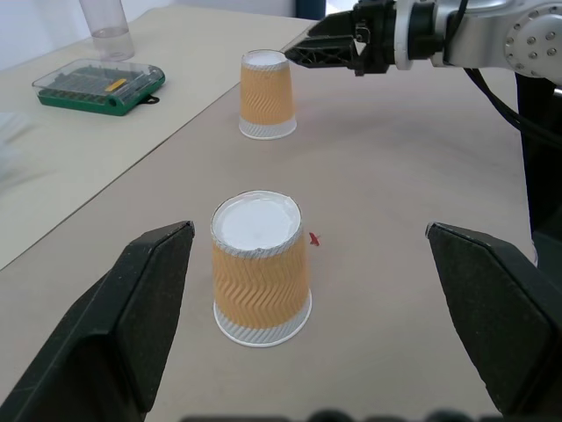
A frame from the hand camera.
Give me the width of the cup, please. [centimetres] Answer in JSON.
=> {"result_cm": 5.5}
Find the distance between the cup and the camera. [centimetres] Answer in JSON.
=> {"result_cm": 18.2}
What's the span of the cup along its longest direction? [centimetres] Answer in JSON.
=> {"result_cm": 10.0}
